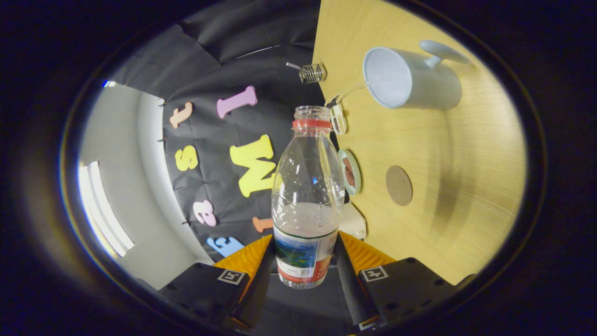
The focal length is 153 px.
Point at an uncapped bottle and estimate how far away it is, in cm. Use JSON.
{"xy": [307, 196], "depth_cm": 10.5}
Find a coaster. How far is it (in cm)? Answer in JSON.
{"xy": [399, 185], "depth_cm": 33.0}
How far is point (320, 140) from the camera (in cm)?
10.8
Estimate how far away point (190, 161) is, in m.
0.960
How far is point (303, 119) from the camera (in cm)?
10.6
